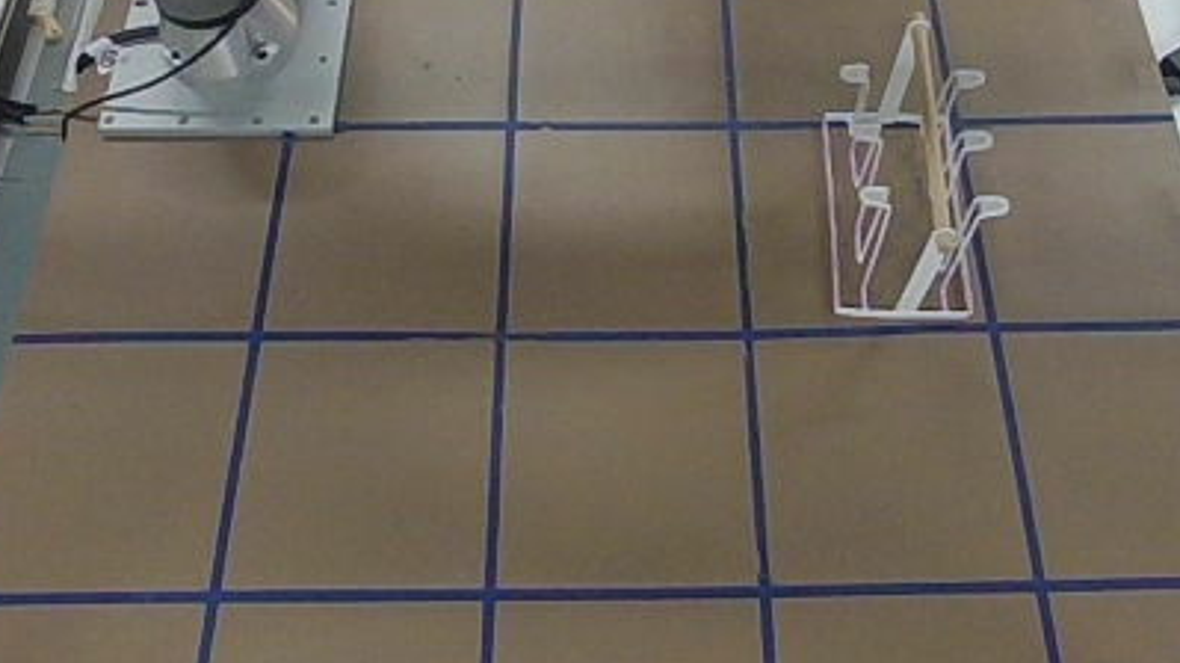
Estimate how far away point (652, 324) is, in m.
1.070
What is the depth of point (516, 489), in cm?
99.1
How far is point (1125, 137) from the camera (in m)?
1.166
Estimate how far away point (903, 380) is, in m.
1.038
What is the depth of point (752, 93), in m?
1.202
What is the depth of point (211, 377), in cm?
104.4
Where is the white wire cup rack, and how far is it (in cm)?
(900, 229), 111.7 cm
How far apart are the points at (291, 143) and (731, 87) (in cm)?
48.3
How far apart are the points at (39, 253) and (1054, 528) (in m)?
1.016
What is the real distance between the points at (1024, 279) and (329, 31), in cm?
79.0
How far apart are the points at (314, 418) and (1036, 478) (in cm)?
66.8
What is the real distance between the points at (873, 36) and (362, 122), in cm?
57.9
